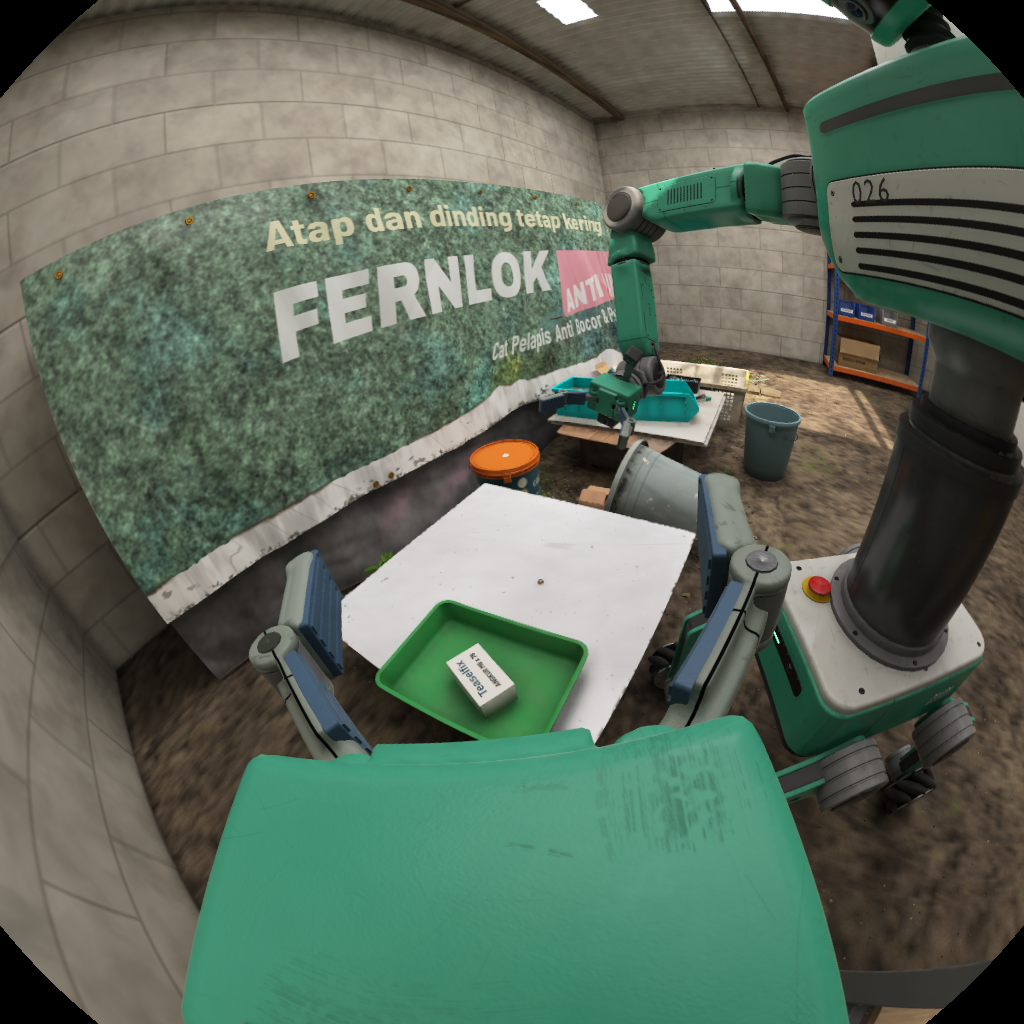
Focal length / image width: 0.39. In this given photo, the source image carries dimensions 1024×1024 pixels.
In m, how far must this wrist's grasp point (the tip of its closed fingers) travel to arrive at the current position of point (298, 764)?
0.093

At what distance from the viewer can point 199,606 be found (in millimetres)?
784

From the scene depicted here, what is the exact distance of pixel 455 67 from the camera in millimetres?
1246

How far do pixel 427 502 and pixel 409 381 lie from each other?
15.86 inches

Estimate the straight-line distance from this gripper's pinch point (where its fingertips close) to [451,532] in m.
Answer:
0.846

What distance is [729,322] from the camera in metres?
3.042

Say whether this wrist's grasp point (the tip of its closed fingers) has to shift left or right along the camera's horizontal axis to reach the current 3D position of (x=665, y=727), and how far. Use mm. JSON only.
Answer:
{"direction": "right", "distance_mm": 25}

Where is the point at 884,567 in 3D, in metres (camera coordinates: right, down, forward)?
(0.387, 0.058, 0.280)

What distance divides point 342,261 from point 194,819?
1.436 metres

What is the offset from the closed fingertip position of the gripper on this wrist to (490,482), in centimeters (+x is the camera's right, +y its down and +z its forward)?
(-6.2, -9.8, 105.9)

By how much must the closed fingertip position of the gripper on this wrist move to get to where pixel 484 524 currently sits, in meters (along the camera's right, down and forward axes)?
(-0.065, 0.021, 0.841)

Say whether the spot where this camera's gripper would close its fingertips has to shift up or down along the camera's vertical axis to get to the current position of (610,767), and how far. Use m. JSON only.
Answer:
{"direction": "down", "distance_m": 0.018}

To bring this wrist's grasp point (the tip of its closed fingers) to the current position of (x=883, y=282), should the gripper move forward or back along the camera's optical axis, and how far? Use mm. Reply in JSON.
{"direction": "forward", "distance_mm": 76}

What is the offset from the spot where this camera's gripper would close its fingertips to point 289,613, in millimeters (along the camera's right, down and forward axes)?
(-59, 18, -31)

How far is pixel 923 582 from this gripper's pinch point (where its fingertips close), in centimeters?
42.2

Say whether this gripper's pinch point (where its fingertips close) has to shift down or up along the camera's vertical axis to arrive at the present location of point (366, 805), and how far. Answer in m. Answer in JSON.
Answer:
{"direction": "down", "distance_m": 0.025}

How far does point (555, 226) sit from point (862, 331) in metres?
3.039

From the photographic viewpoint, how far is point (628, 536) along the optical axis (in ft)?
2.789

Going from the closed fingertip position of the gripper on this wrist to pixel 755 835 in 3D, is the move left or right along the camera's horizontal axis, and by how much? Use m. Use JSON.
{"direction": "right", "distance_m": 0.026}

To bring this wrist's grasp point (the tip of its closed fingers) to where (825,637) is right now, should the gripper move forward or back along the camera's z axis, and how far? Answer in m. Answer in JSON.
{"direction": "forward", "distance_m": 0.206}
